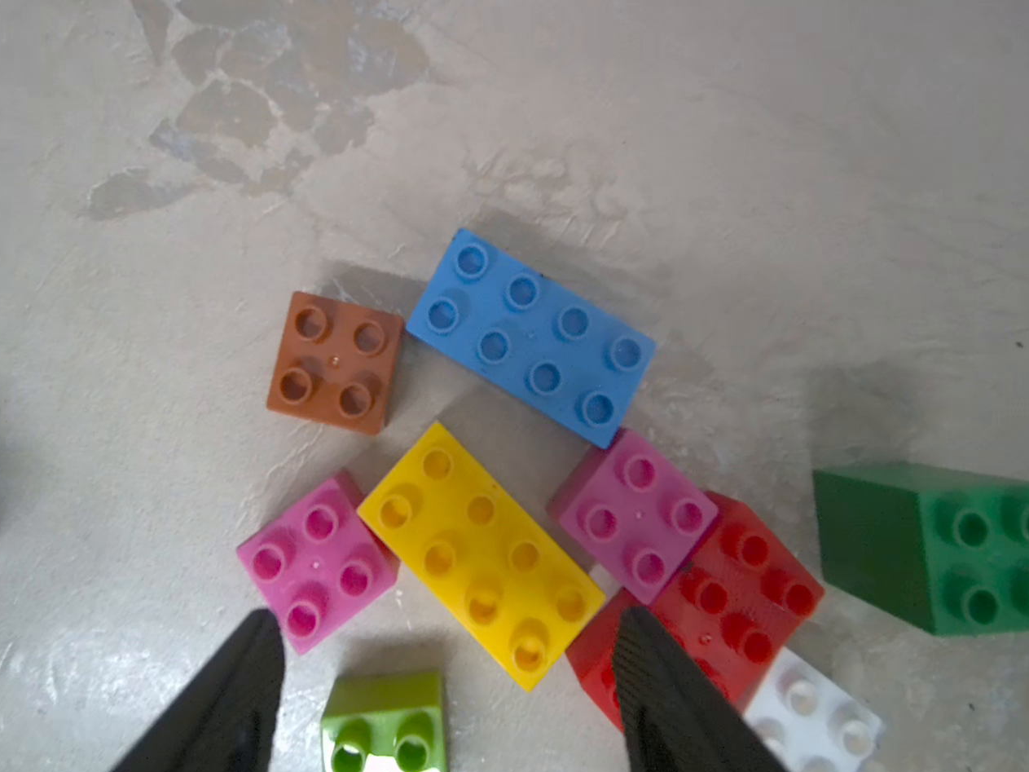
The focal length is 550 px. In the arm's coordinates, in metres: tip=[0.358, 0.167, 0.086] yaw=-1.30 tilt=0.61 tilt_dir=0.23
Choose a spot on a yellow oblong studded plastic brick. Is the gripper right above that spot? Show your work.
Yellow oblong studded plastic brick: at (479, 558)
Where the gripper would land: (446, 568)
Gap right in the picture ≈ 0.009 m
Gap up in the picture ≈ 0.003 m
Picture right, in the arm's axes = (cos(yaw), sin(yaw)) = (cos(-1.30), sin(-1.30)) = (0.267, -0.964)
Picture up, in the arm's axes = (-sin(yaw), cos(yaw)) = (0.964, 0.267)
Move = gap right × picture right + gap up × picture up = 0.009 × (0.267, -0.964) + 0.003 × (0.964, 0.267) = (0.005, -0.008) m
Goal = tip + move = (0.358, 0.167) + (0.005, -0.008) = (0.363, 0.159) m
Length of the move = √(0.005² + (-0.008)²) = 0.009 m
Lined up (within 0.02 m)? 0.009 < 0.02, so yes
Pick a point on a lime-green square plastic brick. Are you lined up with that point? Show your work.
Lime-green square plastic brick: at (385, 747)
Where the gripper would land: (446, 568)
Gap right in the picture ≈ -0.016 m
Gap up in the picture ≈ -0.042 m
Picture right, in the arm's axes = (cos(yaw), sin(yaw)) = (cos(-1.30), sin(-1.30)) = (0.267, -0.964)
Picture up, in the arm's axes = (-sin(yaw), cos(yaw)) = (0.964, 0.267)
Move = gap right × picture right + gap up × picture up = -0.016 × (0.267, -0.964) + (-0.042) × (0.964, 0.267) = (-0.045, 0.004) m
Goal = tip + move = (0.358, 0.167) + (-0.045, 0.004) = (0.313, 0.171) m
Length of the move = √((-0.045)² + 0.004²) = 0.045 m
Lined up (within 0.02 m)? 0.045 ≥ 0.02, so no
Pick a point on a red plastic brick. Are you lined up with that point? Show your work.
Red plastic brick: at (741, 594)
Where the gripper would land: (446, 568)
Gap right in the picture ≈ 0.080 m
Gap up in the picture ≈ -0.007 m
Picture right, in the arm's axes = (cos(yaw), sin(yaw)) = (cos(-1.30), sin(-1.30)) = (0.267, -0.964)
Picture up, in the arm's axes = (-sin(yaw), cos(yaw)) = (0.964, 0.267)
Move = gap right × picture right + gap up × picture up = 0.080 × (0.267, -0.964) + (-0.007) × (0.964, 0.267) = (0.015, -0.079) m
Goal = tip + move = (0.358, 0.167) + (0.015, -0.079) = (0.373, 0.088) m
Length of the move = √(0.015² + (-0.079)²) = 0.080 m
Lined up (within 0.02 m)? 0.080 ≥ 0.02, so no
